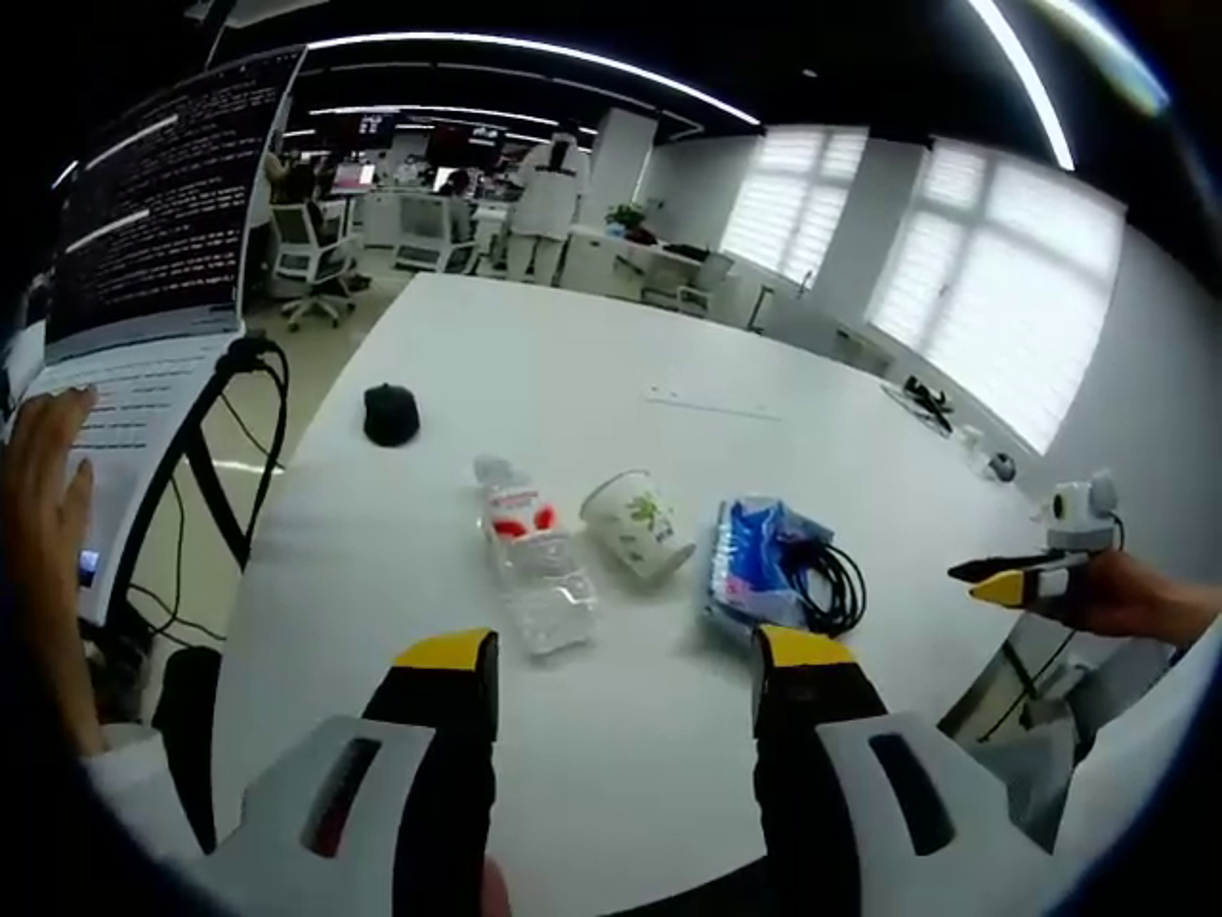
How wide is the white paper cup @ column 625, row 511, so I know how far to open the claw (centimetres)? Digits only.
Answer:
6.0
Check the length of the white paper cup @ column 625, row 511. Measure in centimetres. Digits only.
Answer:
8.9
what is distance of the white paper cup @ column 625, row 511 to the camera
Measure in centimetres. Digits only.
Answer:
31.6
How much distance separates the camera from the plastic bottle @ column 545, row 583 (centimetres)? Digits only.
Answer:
29.6
